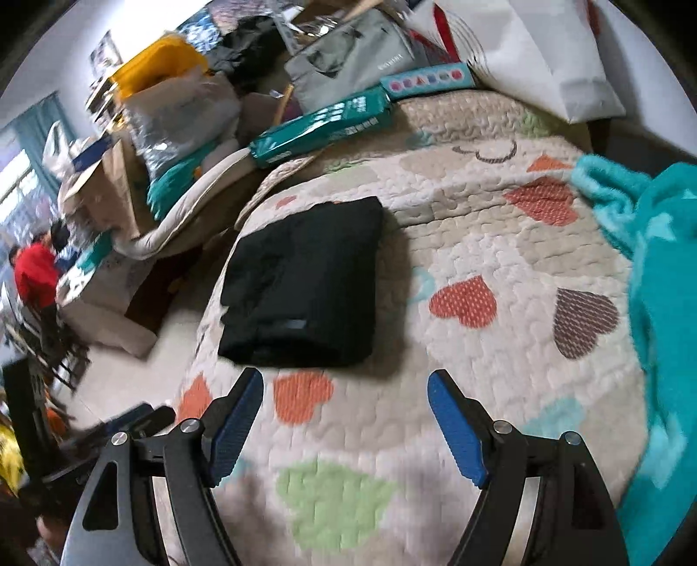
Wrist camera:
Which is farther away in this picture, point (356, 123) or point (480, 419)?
point (356, 123)
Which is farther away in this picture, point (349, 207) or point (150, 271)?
point (150, 271)
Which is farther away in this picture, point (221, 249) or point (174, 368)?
point (221, 249)
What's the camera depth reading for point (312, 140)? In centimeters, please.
47.4
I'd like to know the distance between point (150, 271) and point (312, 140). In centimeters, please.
102.6
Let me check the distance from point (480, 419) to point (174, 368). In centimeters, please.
105.4
